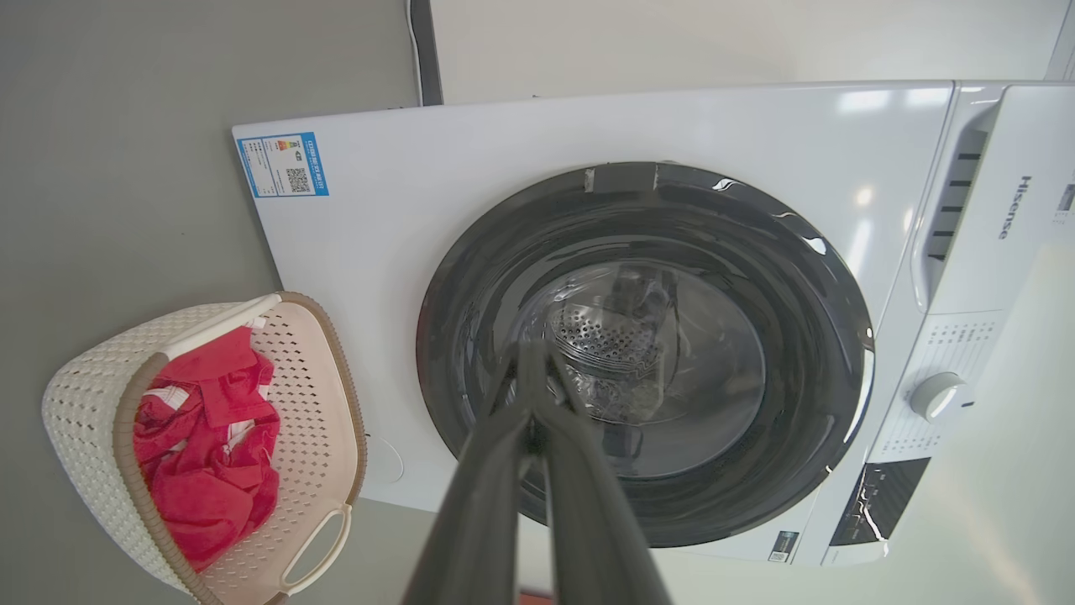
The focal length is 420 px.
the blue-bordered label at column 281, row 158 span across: 0.06 m
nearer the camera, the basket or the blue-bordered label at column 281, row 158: the basket
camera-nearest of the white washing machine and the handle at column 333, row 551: the white washing machine
